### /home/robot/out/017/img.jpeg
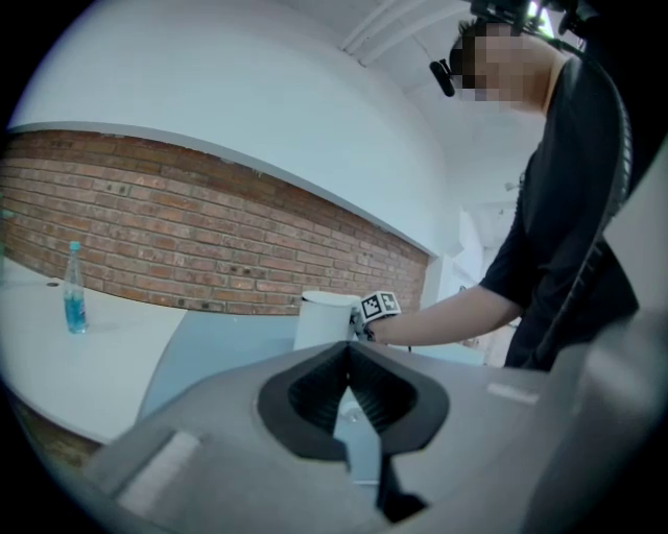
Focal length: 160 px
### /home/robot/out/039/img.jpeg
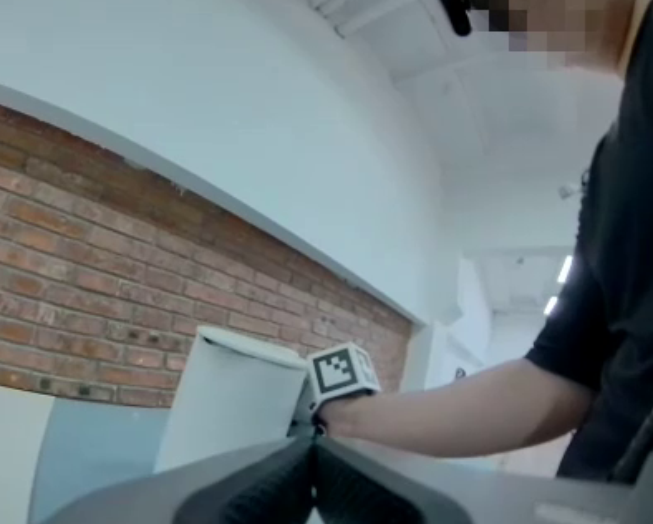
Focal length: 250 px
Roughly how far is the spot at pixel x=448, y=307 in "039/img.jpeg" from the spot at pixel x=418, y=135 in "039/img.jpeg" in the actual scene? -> Just about 56.5 in.
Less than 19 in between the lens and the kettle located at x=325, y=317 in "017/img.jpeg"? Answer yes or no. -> Yes
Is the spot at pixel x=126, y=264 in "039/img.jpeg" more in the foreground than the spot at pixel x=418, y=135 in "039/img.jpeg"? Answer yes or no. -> Yes
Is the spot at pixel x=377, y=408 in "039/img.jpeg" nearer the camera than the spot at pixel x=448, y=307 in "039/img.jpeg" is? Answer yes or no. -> Yes
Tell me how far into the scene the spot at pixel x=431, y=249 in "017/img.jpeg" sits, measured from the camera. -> Looks like 59.2 in.
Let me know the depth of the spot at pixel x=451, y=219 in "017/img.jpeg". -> It's 63.9 in away.
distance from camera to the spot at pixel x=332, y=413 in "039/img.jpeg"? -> 10.4 in from the camera.
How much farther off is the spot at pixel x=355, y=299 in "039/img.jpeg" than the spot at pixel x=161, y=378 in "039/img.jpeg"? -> Close to 31.4 in.
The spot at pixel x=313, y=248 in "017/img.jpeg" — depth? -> That's 33.4 in.
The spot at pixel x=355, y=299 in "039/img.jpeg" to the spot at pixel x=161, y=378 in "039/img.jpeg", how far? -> Close to 40.7 in.
